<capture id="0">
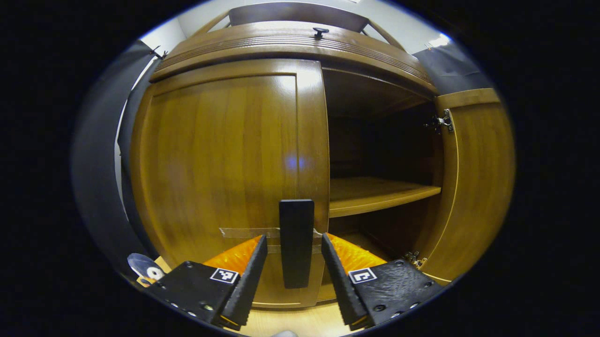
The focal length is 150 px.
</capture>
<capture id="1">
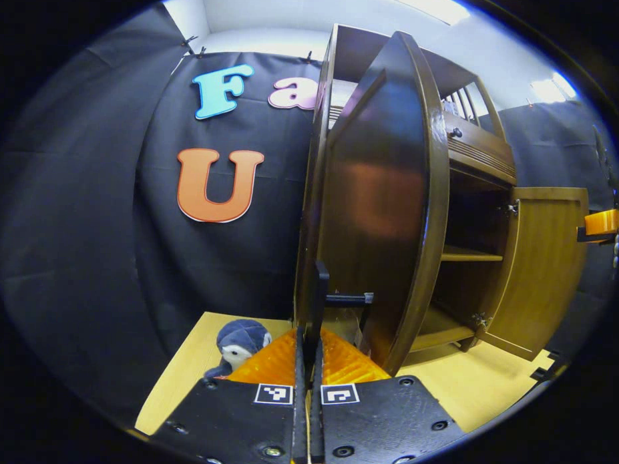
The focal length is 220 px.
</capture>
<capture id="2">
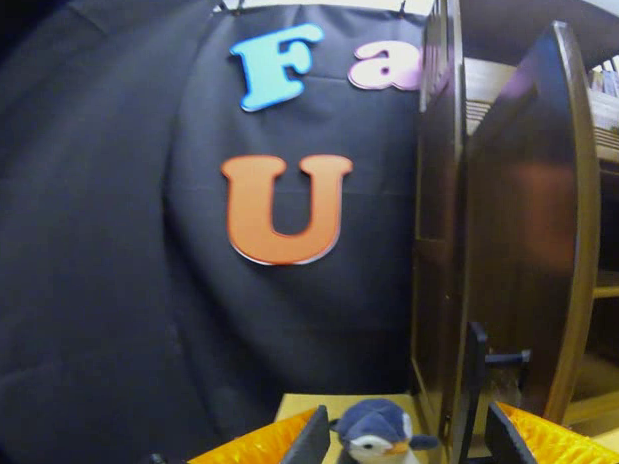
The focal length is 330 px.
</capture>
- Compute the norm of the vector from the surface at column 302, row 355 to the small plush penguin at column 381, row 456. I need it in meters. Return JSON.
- {"result_m": 0.475}
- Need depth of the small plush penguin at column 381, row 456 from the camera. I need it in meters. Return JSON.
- {"result_m": 0.285}
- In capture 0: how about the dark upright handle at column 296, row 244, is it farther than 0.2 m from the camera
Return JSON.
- {"result": false}
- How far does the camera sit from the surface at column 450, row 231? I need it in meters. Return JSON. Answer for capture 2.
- {"result_m": 0.363}
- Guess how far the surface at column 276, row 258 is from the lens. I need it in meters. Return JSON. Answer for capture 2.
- {"result_m": 0.755}
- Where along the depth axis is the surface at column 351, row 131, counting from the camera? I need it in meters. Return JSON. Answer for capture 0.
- {"result_m": 0.484}
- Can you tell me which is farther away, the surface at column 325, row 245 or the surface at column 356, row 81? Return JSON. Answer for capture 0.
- {"result": "surface at column 356, row 81"}
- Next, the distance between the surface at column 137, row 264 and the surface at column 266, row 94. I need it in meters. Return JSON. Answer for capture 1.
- {"result_m": 0.882}
